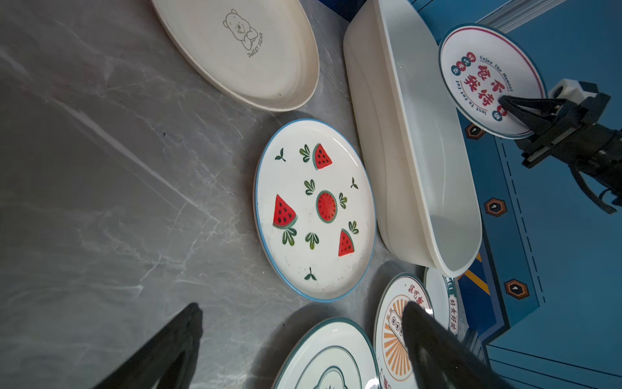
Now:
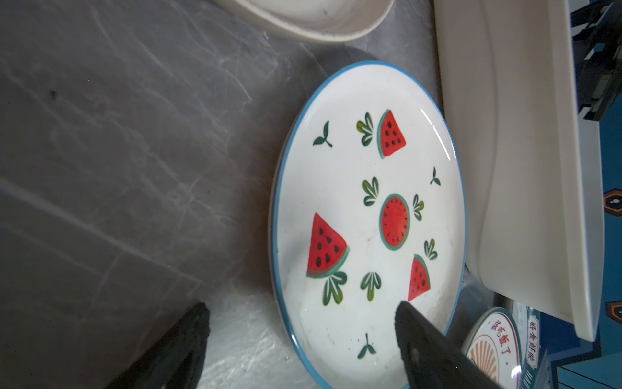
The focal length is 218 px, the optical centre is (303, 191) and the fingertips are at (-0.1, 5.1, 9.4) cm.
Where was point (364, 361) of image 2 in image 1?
[308, 282]
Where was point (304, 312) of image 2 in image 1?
[272, 243]
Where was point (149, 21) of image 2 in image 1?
[198, 104]
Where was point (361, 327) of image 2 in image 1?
[306, 263]
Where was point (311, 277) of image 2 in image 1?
[275, 227]
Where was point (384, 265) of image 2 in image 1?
[320, 231]
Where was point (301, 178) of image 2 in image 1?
[268, 175]
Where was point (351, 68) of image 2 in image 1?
[295, 122]
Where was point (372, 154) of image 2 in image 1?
[309, 167]
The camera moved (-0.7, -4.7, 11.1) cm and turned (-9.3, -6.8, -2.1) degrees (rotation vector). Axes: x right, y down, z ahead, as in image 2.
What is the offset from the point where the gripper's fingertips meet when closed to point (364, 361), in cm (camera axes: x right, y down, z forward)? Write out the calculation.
In image 1: (308, 282)
Lens distortion: small
Corrected for the turn = (308, 282) rotated by (9.3, 6.8, 2.1) degrees = (331, 244)
Shift in y = 244 - 361 = -117 px
Pixels from centre = 244 - 191 = 53 px
Depth = (focal length · move down - pixels from centre · move ahead) / shift = (218 · (-4.7) - 53 · 11.1) / (-117) = (-1024.6 - 588.3) / (-117) = -1612.9 / (-117) = 13.8 cm
Right of the camera ≈ 3.9 cm
Down from the camera ≈ 10.1 cm
Offset = (right, down, depth) - fingertips = (3.9, 10.1, 13.8) - (-0.1, 5.1, 9.4) = (4.0, 5.0, 4.4) cm
Between the fingers? no
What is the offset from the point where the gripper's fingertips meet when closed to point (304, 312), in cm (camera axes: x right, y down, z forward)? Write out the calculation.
In image 1: (272, 243)
Lens distortion: small
Corrected for the turn = (272, 243) rotated by (9.3, 6.8, 2.1) degrees = (297, 206)
Shift in y = 206 - 312 = -106 px
Pixels from centre = 206 - 191 = 15 px
Depth = (focal length · move down - pixels from centre · move ahead) / shift = (218 · (-4.7) - 15 · 11.1) / (-106) = (-1024.6 - 166.5) / (-106) = -1191.1 / (-106) = 11.2 cm
Right of the camera ≈ 0.1 cm
Down from the camera ≈ 5.8 cm
Offset = (right, down, depth) - fingertips = (0.1, 5.8, 11.2) - (-0.1, 5.1, 9.4) = (0.2, 0.7, 1.8) cm
Between the fingers? maybe
